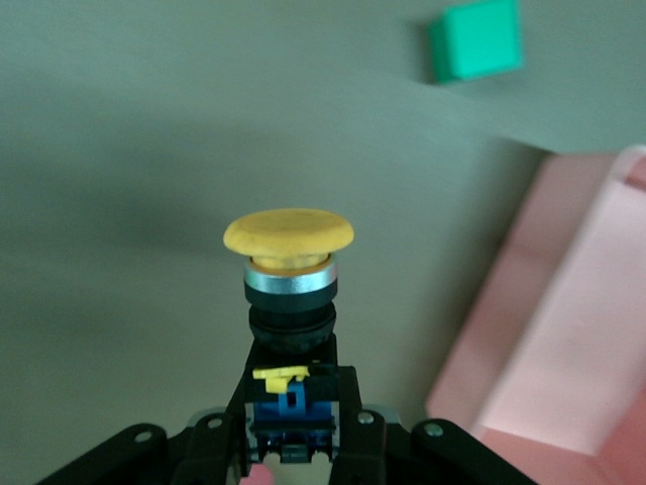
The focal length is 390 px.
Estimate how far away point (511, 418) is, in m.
0.447
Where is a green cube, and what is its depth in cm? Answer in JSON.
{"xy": [476, 42], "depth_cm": 28.5}
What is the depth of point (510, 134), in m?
0.352
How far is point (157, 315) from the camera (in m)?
0.395
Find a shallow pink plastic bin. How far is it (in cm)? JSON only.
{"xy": [543, 374], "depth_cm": 43.1}
